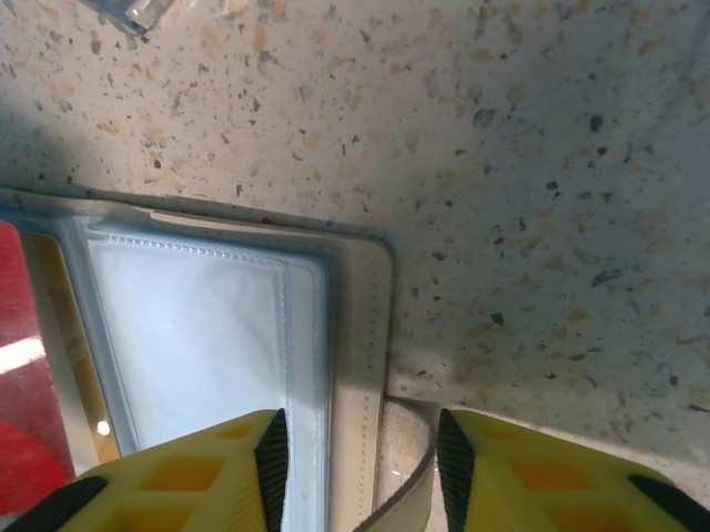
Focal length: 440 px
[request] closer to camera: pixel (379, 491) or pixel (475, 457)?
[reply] pixel (475, 457)
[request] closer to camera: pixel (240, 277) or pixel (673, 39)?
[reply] pixel (673, 39)
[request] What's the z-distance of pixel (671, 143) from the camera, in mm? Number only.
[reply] 68
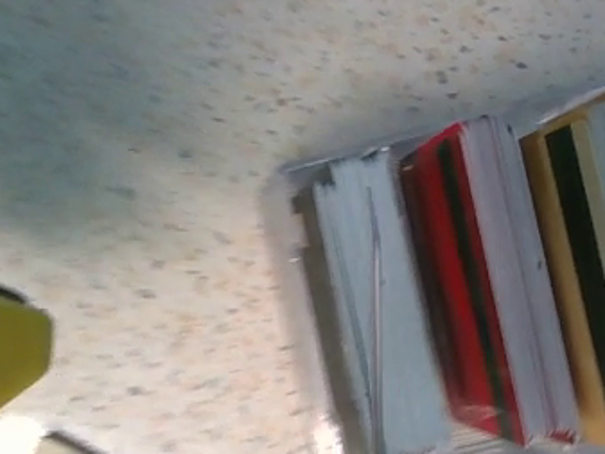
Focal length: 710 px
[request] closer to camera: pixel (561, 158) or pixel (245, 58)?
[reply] pixel (561, 158)
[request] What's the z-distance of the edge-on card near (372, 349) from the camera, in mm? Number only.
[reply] 195
